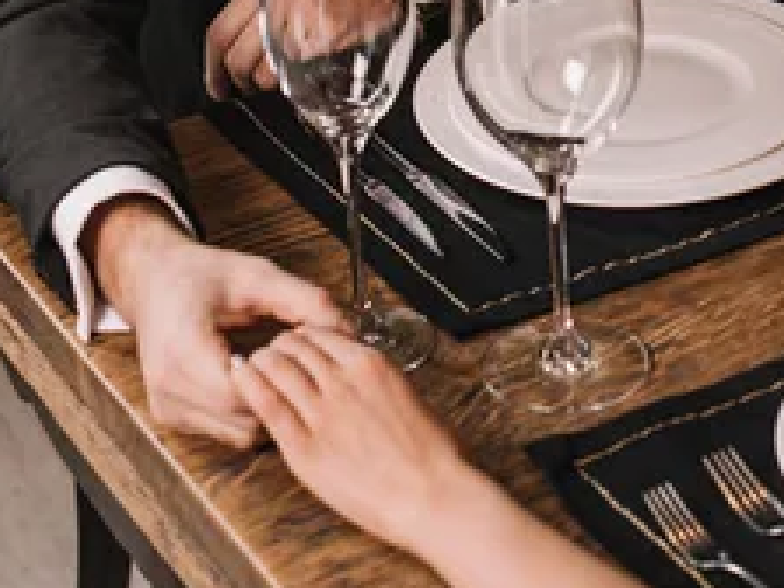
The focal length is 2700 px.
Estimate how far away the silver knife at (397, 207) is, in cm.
157.3
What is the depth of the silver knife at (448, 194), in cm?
157.9
